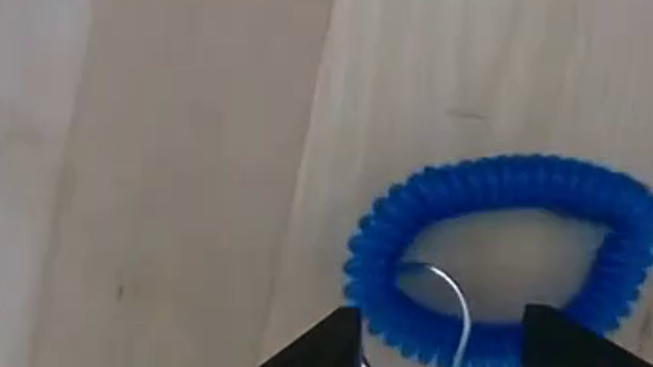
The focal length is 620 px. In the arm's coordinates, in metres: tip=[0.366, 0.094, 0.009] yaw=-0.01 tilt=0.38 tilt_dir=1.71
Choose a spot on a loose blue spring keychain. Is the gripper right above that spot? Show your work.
Loose blue spring keychain: pixel (508, 265)
Going straight down, the gripper lands at: (445, 334)
Error right in the image ≈ 0.013 m
Error up in the image ≈ 0.012 m
Image right, in the arm's axes = (cos(yaw), sin(yaw)) = (cos(-0.01), sin(-0.01)) = (1.000, -0.010)
Image up, in the arm's axes = (-sin(yaw), cos(yaw)) = (0.010, 1.000)
Move = error right × image right + error up × image up = 0.013 × (1.000, -0.010) + 0.012 × (0.010, 1.000) = (0.013, 0.012) m
Target = tip + move = (0.366, 0.094) + (0.013, 0.012) = (0.379, 0.106) m
Length of the move = √(0.013² + 0.012²) = 0.018 m
Lined up (within 0.02 m)? 0.018 < 0.02, so yes
